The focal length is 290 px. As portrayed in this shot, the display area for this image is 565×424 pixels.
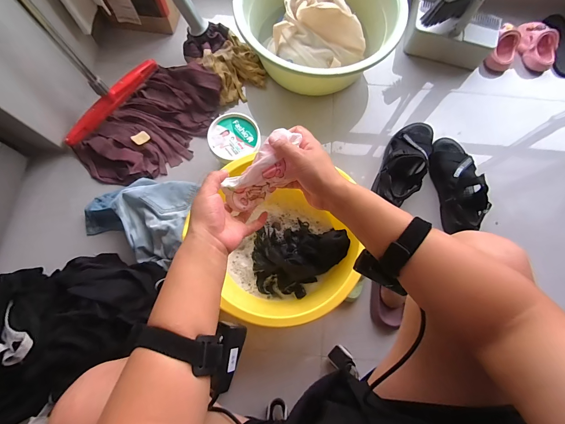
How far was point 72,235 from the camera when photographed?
789 mm

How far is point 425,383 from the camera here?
380 millimetres

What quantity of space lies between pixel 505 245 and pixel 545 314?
121mm

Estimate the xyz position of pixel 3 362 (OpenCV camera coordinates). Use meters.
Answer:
(-0.594, 0.321, 0.620)

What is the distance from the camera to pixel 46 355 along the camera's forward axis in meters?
0.571

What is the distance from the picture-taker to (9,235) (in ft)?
2.517

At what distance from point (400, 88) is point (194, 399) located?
4.016ft

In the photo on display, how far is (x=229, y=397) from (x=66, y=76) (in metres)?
1.113

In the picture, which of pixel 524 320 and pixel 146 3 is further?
pixel 146 3

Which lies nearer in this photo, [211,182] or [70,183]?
[211,182]

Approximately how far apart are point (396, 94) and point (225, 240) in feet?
3.615

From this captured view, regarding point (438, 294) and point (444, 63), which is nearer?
point (438, 294)

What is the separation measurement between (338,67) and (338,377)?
0.786m

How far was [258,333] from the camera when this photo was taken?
0.718 meters

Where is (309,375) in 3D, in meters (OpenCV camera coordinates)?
(0.066, 0.401, 0.713)

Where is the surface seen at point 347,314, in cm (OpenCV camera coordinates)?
(16.6, 26.1, 74.1)

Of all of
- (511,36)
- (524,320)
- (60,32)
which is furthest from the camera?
(511,36)

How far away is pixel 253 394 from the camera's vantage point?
2.222 feet

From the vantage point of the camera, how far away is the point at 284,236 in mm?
755

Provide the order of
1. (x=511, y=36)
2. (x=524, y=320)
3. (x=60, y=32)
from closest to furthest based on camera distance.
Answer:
(x=524, y=320) → (x=60, y=32) → (x=511, y=36)

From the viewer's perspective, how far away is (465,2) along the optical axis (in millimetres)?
839

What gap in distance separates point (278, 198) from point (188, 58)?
0.534 metres

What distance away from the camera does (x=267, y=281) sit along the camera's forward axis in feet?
2.399
